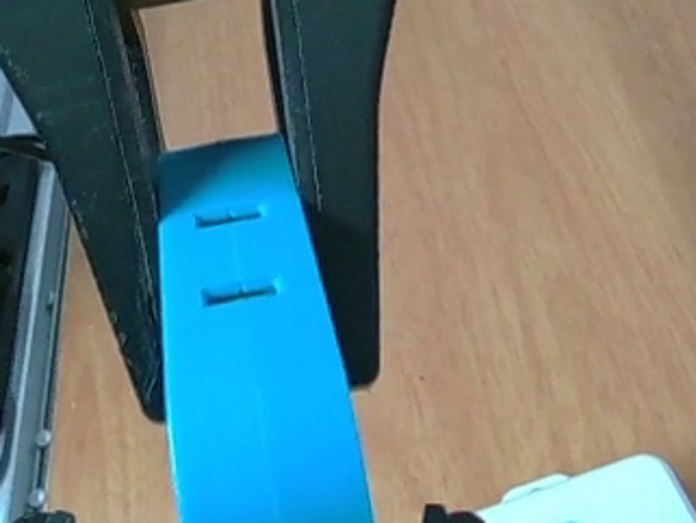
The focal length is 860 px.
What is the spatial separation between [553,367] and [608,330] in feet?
0.08

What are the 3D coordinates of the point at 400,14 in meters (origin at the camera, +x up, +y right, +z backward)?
(0.139, 0.028, -0.486)

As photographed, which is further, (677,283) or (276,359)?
(677,283)

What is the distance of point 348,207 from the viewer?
0.321ft

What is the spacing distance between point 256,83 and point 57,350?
188 mm

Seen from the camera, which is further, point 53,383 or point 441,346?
point 53,383

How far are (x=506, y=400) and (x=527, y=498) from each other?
0.192ft

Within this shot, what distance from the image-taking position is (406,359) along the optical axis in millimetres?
358

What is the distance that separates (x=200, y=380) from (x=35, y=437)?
345 mm

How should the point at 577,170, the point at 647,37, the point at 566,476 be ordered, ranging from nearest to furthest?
the point at 566,476, the point at 577,170, the point at 647,37

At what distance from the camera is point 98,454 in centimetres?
36.9

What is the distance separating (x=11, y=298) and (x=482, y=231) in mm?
236

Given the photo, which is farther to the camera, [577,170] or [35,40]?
[577,170]

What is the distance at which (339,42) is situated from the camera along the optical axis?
0.09m

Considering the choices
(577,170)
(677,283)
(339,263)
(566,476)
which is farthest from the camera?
(577,170)

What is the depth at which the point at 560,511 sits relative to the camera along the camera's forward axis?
27.7 cm

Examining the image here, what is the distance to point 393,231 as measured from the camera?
39.9 centimetres

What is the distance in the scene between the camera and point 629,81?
1.352 feet

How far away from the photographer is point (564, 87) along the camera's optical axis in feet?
1.38

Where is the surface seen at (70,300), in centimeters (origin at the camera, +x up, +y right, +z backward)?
(-2.0, -14.3, -42.7)

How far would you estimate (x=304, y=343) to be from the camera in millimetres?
80

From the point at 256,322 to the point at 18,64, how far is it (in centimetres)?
3.9

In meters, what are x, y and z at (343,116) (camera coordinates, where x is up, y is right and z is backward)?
(0.016, -0.001, -0.096)
